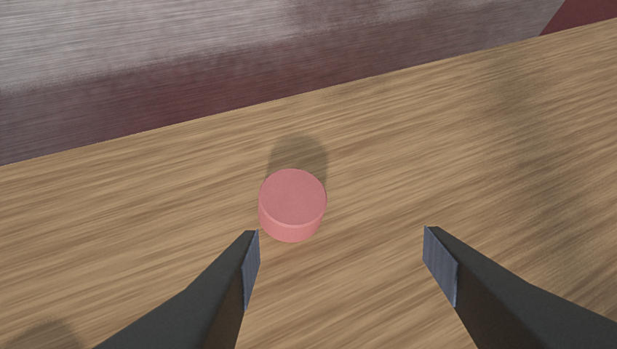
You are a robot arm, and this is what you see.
pixel (132, 206) z-depth: 23.0 cm
pixel (13, 107) z distance from camera: 44.4 cm
the cylinder at (291, 204) depth from viewpoint: 21.9 cm
range to pixel (427, 160): 28.6 cm
lens-to-pixel (323, 241) distance: 23.4 cm
pixel (12, 123) or pixel (380, 219) in front: pixel (380, 219)
pixel (362, 283) distance to camera: 22.2 cm
measured distance pixel (13, 107) to the cylinder at (291, 204): 43.3 cm
